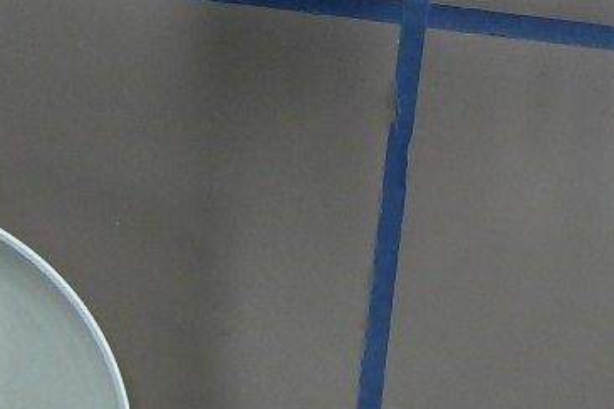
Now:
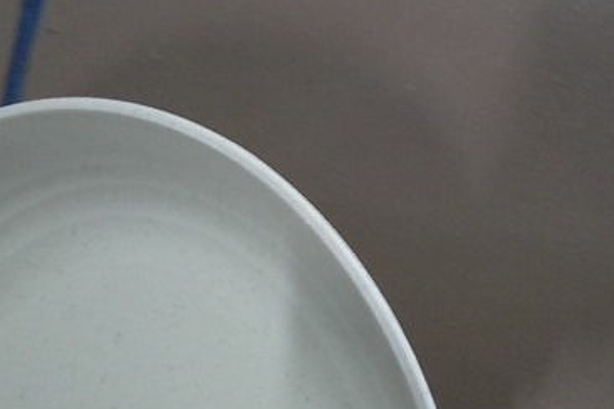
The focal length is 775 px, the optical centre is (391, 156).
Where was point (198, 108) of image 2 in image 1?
out of view
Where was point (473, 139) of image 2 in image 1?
out of view
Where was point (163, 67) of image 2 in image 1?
out of view
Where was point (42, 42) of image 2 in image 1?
out of view
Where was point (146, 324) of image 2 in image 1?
out of view
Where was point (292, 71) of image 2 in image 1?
out of view
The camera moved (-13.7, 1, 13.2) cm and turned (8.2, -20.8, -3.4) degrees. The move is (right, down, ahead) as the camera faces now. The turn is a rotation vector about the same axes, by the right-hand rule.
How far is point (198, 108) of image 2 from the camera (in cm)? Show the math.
Same point in image 1: out of view, so can't triangulate
Depth by eye ≈ 26.0 cm
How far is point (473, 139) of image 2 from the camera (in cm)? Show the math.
Same point in image 1: out of view, so can't triangulate
Depth by eye ≈ 23.2 cm
